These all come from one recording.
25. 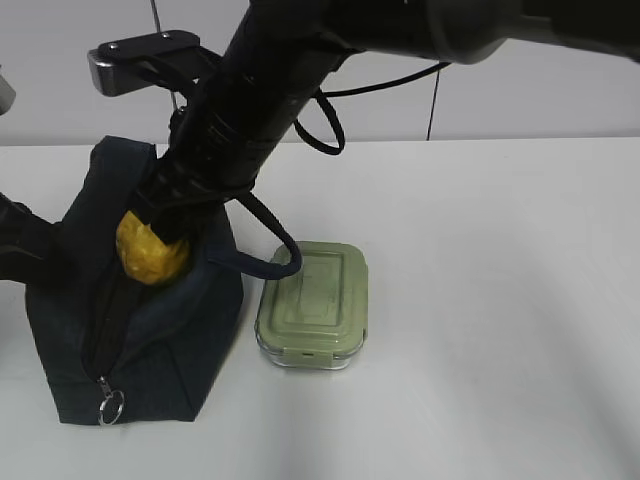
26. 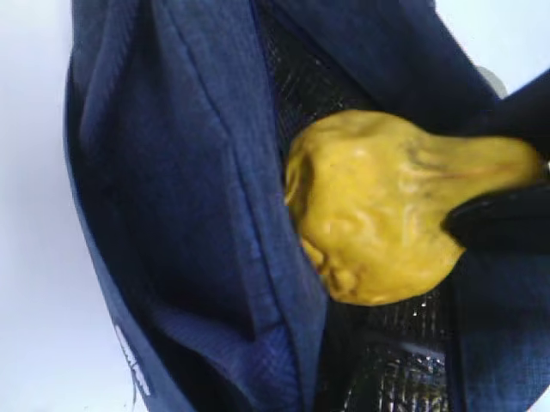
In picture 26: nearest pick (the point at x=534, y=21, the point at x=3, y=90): The point at x=3, y=90.
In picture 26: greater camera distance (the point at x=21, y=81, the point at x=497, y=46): The point at x=497, y=46.
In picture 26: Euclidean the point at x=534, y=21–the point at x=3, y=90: 42cm.
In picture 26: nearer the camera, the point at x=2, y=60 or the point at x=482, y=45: The point at x=2, y=60.
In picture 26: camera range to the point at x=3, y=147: 25cm.
